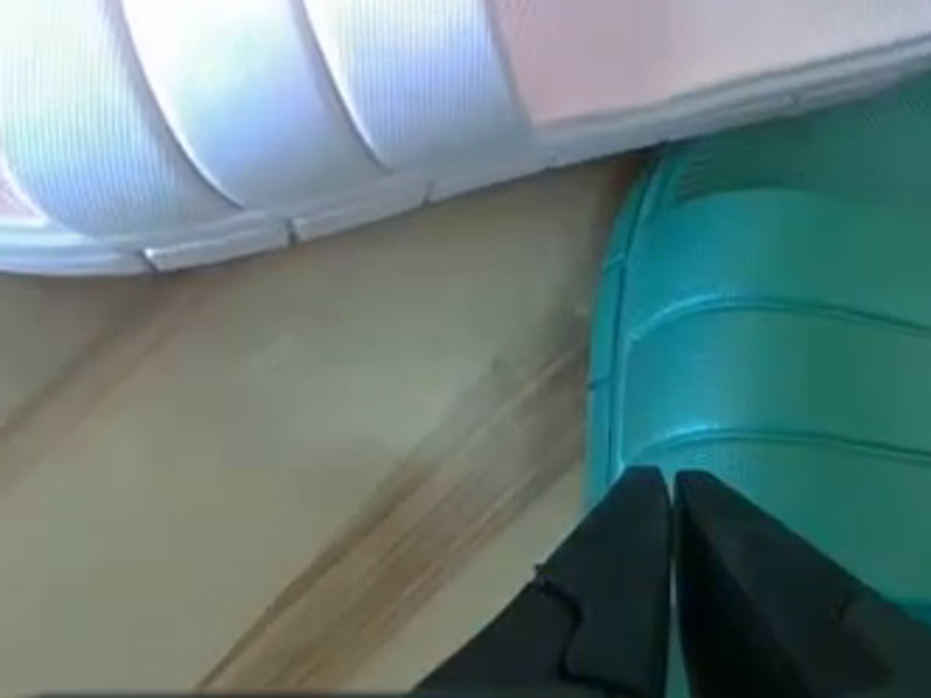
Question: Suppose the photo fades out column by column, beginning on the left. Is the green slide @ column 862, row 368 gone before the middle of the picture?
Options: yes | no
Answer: no

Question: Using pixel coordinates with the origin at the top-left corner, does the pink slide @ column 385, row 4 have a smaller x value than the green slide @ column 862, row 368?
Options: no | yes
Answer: yes

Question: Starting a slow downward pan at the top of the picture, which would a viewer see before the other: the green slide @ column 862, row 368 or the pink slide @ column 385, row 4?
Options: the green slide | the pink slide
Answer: the pink slide

